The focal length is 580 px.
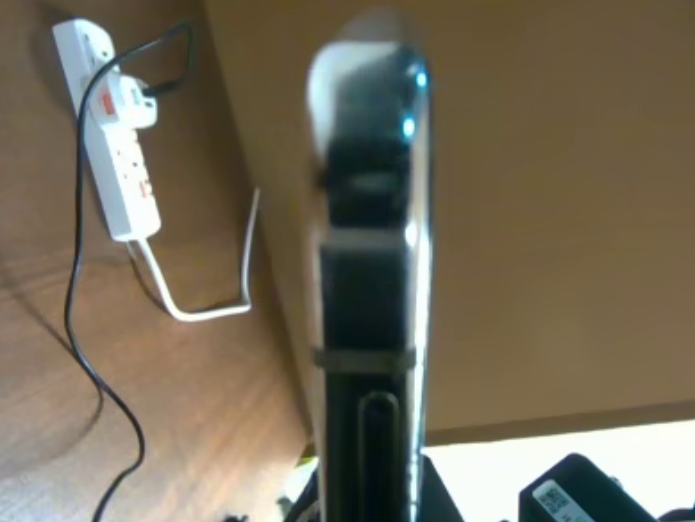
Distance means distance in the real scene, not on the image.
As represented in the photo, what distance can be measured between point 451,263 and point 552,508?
2.487ft

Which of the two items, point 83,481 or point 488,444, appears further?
point 488,444

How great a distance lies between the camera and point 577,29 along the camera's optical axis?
827 millimetres

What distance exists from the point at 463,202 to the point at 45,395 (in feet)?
2.062

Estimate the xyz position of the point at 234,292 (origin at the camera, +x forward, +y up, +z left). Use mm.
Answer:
(820, -44, 155)

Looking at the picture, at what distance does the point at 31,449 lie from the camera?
0.427 meters

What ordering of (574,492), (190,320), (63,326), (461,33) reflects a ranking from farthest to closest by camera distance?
(461,33), (190,320), (63,326), (574,492)

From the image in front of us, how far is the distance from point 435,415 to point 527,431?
150 millimetres

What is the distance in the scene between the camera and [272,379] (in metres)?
0.881

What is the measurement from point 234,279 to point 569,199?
19.87 inches

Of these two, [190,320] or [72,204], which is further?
[190,320]

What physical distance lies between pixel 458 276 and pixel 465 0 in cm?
41.2

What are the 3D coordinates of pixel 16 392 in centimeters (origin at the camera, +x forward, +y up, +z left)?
(42.7, -9.4, 23.5)

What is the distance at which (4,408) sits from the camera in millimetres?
414

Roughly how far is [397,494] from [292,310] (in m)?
0.928

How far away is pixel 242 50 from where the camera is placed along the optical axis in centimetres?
95.1

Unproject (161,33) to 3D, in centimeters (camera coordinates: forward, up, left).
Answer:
(77.0, 29.2, 23.7)

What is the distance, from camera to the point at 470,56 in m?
0.866

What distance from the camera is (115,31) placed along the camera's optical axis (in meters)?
0.662

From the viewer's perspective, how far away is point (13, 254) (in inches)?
17.78

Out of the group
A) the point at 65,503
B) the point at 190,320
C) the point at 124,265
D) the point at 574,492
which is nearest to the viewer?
the point at 574,492

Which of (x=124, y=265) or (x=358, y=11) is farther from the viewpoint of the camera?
(x=358, y=11)

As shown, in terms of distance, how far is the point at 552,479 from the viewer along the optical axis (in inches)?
6.29
